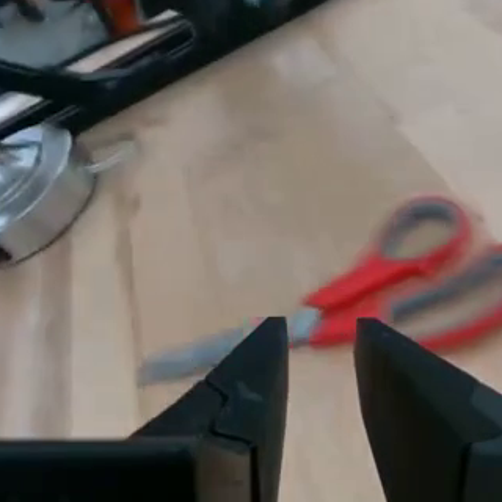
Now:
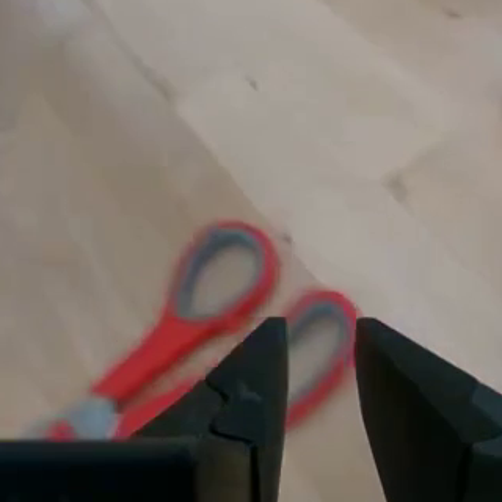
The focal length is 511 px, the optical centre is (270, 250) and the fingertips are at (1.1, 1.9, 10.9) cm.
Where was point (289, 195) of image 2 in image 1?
[486, 182]
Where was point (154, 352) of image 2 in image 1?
[357, 281]
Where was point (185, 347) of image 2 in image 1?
[383, 278]
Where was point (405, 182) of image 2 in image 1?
out of view
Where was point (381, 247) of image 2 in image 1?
out of view
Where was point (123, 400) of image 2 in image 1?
[328, 311]
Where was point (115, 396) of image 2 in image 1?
[323, 307]
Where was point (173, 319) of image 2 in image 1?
[375, 259]
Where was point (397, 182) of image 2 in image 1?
out of view
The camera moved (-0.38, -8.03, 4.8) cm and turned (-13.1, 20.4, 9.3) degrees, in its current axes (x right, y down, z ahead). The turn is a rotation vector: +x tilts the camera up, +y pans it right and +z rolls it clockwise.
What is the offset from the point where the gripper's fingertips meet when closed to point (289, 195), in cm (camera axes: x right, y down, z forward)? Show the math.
In image 1: (486, 182)
Lens distortion: small
Without the rotation = (486, 182) rotated by (13.1, -20.4, -9.3) degrees = (277, 47)
Shift in y = 47 - 195 = -148 px
Pixels from centre = 47 - 250 = -203 px
Depth = (focal length · move down - pixels from centre · move ahead) / shift = (511 · (-8.03) - (-203) · 4.8) / (-148) = (-4103.33 - (-974.4)) / (-148) = -3128.93 / (-148) = 21.1 cm
Right of the camera = (x - centre x) · depth / focal length = (289 - 270) · 21.1 / 511 = 0.8 cm
Down from the camera = (y - centre y) · depth / focal length = (195 - 250) · 21.1 / 511 = -2.3 cm
Offset = (right, down, depth) - fingertips = (0.8, -2.3, 21.1) - (1.1, 1.9, 10.9) = (-0.3, -4.2, 10.2) cm
Would closing now pinch that exact spot? no
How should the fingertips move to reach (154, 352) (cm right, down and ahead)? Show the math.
In image 1: (357, 281)
Lens distortion: small
Without the rotation = (357, 281) rotated by (13.1, -20.4, -9.3) degrees = (167, 163)
Shift in y = 163 - 352 = -189 px
Pixels from centre = 163 - 250 = -87 px
Depth = (focal length · move down - pixels from centre · move ahead) / shift = (511 · (-8.03) - (-87) · 4.8) / (-189) = (-4103.33 - (-417.6)) / (-189) = -3685.73 / (-189) = 19.5 cm
Right of the camera = (x - centre x) · depth / focal length = (154 - 270) · 19.5 / 511 = -4.4 cm
Down from the camera = (y - centre y) · depth / focal length = (352 - 250) · 19.5 / 511 = 3.9 cm
Offset = (right, down, depth) - fingertips = (-4.4, 3.9, 19.5) - (1.1, 1.9, 10.9) = (-5.5, 2.0, 8.6) cm
Would closing now pinch that exact spot? no
